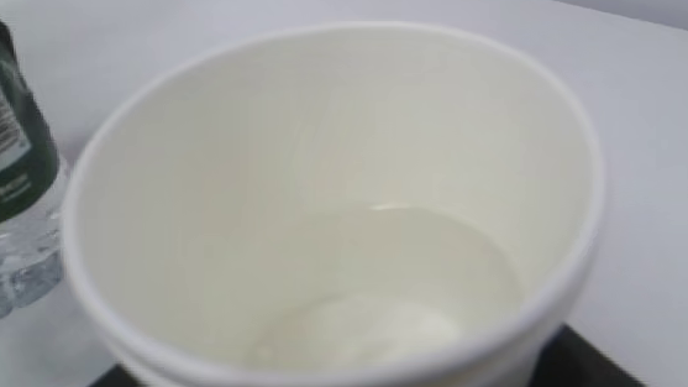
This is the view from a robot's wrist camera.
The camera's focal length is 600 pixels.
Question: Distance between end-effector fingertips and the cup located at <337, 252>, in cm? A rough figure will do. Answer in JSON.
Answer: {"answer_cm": 2}

